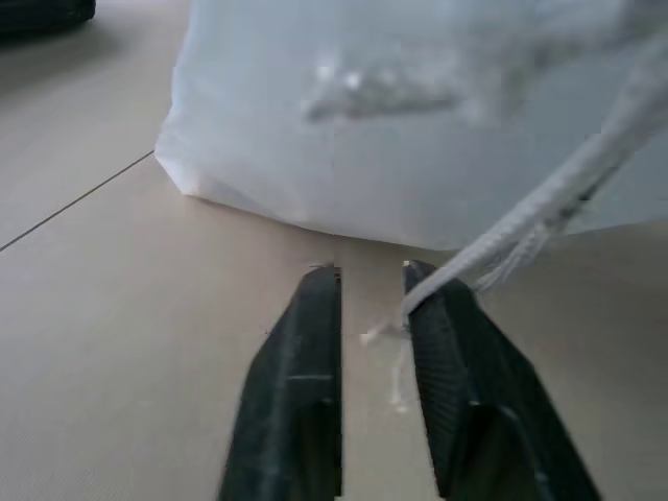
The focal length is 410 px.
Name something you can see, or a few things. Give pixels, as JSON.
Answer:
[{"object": "white cord", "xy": [502, 235]}]

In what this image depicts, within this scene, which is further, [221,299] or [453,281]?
[221,299]

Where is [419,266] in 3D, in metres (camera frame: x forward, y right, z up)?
(0.084, 0.017, -0.003)

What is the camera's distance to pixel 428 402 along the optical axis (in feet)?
0.23

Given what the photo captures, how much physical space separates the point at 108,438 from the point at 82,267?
0.234 feet

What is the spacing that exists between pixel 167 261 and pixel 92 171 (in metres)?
0.07

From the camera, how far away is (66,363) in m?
0.13

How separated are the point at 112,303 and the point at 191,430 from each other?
2.33 inches

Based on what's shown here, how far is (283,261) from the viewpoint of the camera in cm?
18.0

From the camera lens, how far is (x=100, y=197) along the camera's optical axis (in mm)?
189

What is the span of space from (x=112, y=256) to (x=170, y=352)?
0.05 metres

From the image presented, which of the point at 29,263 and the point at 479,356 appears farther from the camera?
the point at 29,263

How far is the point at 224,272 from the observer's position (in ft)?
0.56

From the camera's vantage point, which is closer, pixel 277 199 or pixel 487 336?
pixel 487 336

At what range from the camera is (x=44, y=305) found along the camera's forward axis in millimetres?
147

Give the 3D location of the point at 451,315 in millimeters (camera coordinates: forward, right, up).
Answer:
(70, 20, -11)

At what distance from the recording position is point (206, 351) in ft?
0.48

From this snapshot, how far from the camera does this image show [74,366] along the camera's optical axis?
133 mm
